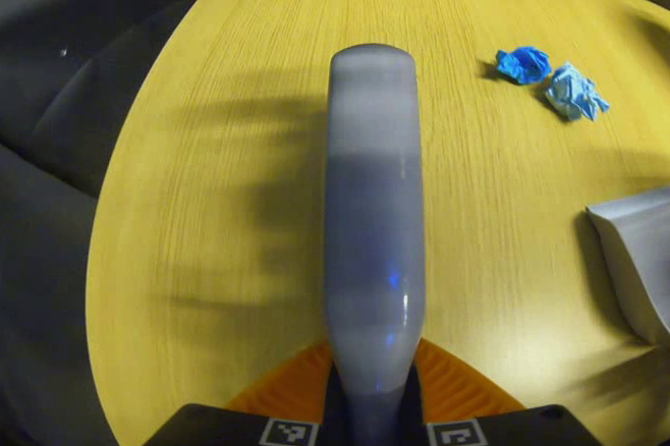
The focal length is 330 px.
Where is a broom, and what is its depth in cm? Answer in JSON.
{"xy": [374, 208], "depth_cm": 10.7}
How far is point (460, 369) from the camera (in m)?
0.101
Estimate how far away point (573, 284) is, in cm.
18.4
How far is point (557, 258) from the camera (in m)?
0.191
